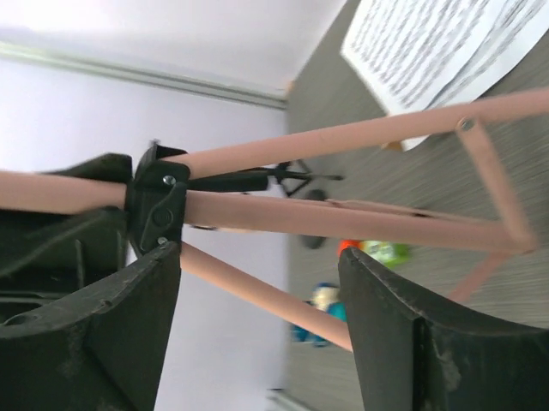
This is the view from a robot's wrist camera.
### If you measured from the camera, would pixel (528, 87) or pixel (408, 197) be closer?
pixel (528, 87)

### Give me the depth of pixel (503, 159).
33.3 cm

### For my depth test, please say which of pixel (393, 252) and pixel (89, 329) is the farther object.
pixel (393, 252)

### How far is pixel (274, 252) from me, looking through this camera?
90.5 cm

### In this picture, how far from the camera is pixel (255, 388)?
81.1 cm

### Estimate the true distance between pixel (255, 388) and pixel (274, 252).
30.8 cm

### I'm wondering how far pixel (393, 252) is from pixel (503, 159).
15.9 cm

